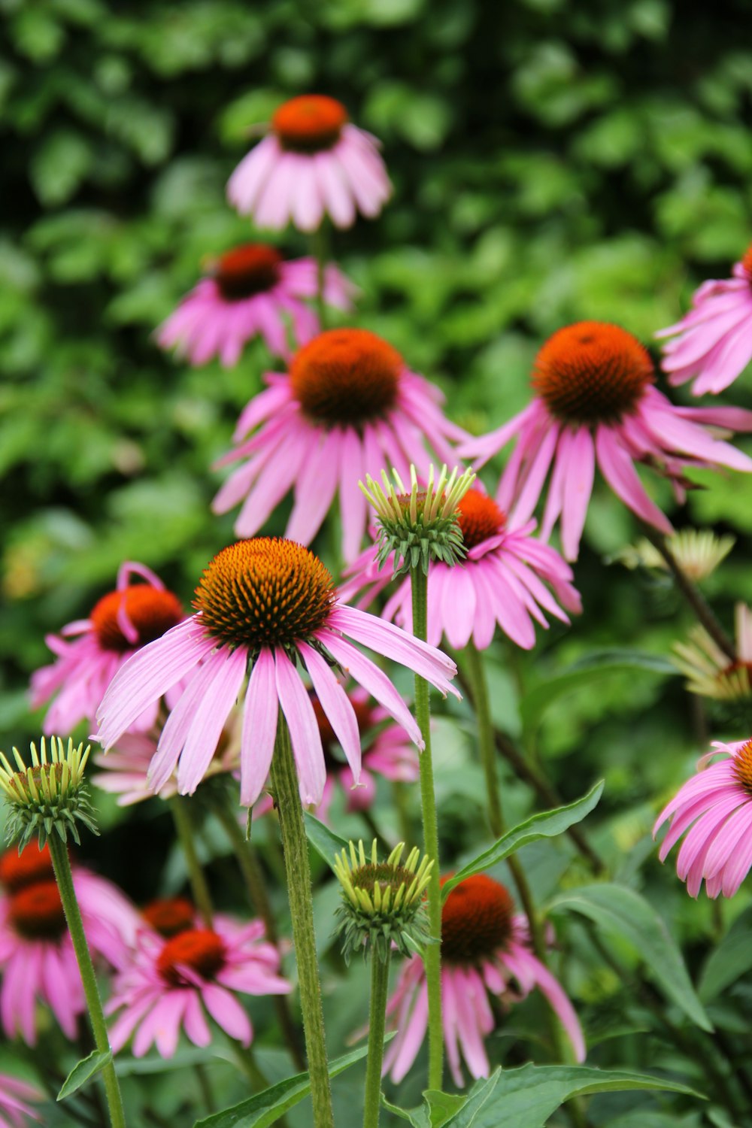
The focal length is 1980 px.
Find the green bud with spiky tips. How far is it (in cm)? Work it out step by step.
Location: (382, 902)
Edges: (374, 838), (386, 959)
Span in pixels = sqrt((386 - 374)**2 + (959 - 838)**2) = 122 px
Physical span ~ 2.8 cm
Distance from the camera = focal length * physical span / span in pixels = 1980 * 2.8 / 122 = 45.4 cm
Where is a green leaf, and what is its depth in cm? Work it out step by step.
Location: (641, 936)
Edges: (586, 886), (711, 1029)
Span in pixels = sqrt((711 - 586)**2 + (1029 - 886)**2) = 190 px
Physical span ~ 5.4 cm
Distance from the camera = focal length * physical span / span in pixels = 1980 * 5.4 / 190 = 56.3 cm
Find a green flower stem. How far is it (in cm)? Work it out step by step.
Location: (429, 846)
Edges: (419, 571), (438, 1085)
Span in pixels = sqrt((438 - 419)**2 + (1085 - 571)**2) = 514 px
Physical span ~ 12.9 cm
Distance from the camera = focal length * physical span / span in pixels = 1980 * 12.9 / 514 = 49.7 cm
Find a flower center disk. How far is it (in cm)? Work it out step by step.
Location: (264, 593)
Edges: (194, 599), (334, 589)
Span in pixels = sqrt((334 - 194)**2 + (599 - 589)**2) = 140 px
Physical span ~ 3.4 cm
Distance from the camera = focal length * physical span / span in pixels = 1980 * 3.4 / 140 = 48.1 cm
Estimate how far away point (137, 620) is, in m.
0.632
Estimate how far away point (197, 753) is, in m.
0.461
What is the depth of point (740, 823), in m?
0.505
